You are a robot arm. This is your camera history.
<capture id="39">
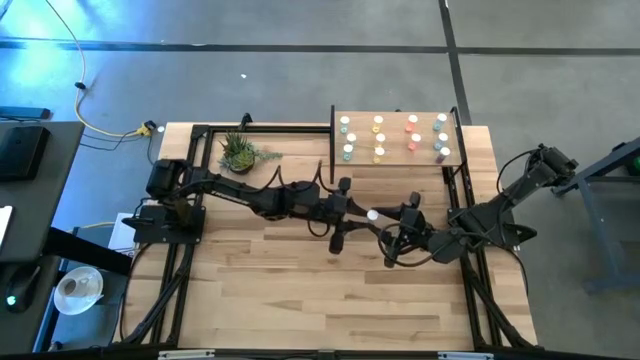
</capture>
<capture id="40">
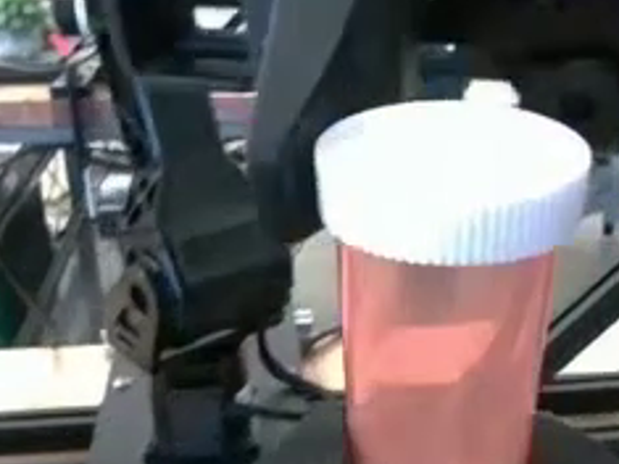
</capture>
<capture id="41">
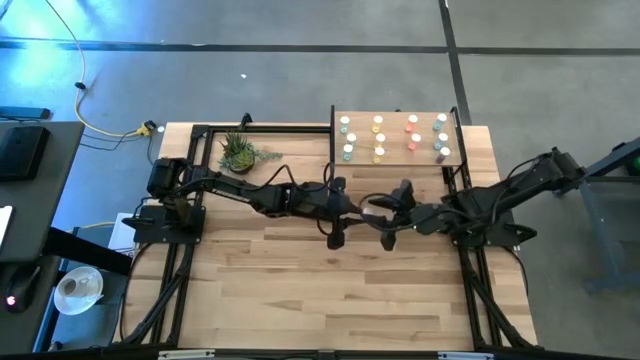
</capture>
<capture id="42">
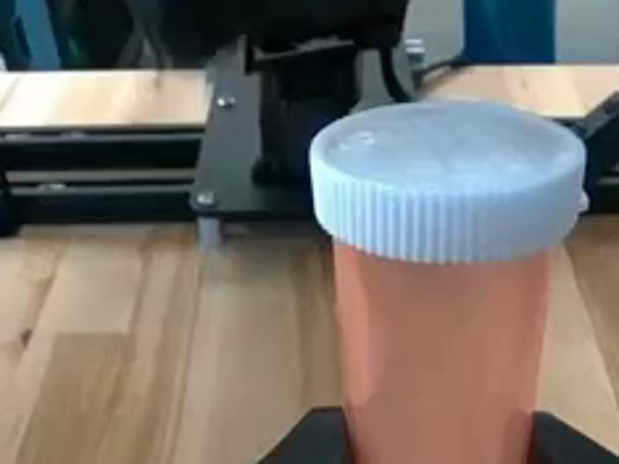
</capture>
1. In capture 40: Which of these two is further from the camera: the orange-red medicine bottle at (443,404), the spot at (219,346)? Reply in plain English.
From the camera's viewpoint, the farther of the orange-red medicine bottle at (443,404) and the spot at (219,346) is the spot at (219,346).
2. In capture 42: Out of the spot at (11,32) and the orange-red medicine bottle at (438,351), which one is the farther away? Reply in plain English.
When the spot at (11,32) and the orange-red medicine bottle at (438,351) are compared by camera distance, the farther is the spot at (11,32).
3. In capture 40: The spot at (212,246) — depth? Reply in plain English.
From where the picture was taken, the spot at (212,246) is about 41.9 centimeters away.
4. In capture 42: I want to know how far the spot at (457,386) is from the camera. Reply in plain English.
Seen from the camera, the spot at (457,386) lies at a depth of 8.4 centimeters.
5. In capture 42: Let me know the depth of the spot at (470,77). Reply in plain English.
The spot at (470,77) appears at a camera distance of 58.6 centimeters.
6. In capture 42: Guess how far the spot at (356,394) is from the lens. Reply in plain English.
Judging by eye, the spot at (356,394) is 9.1 centimeters from the camera.
